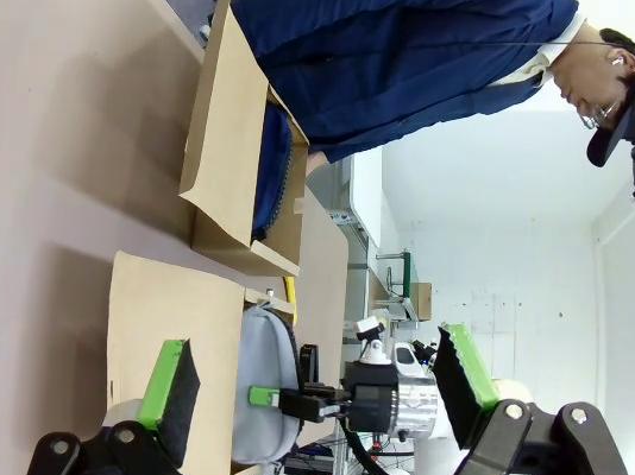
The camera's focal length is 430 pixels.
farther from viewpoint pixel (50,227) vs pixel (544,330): pixel (544,330)
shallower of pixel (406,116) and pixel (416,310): pixel (406,116)
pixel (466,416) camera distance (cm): 11.1
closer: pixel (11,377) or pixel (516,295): pixel (11,377)
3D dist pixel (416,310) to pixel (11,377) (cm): 276.6
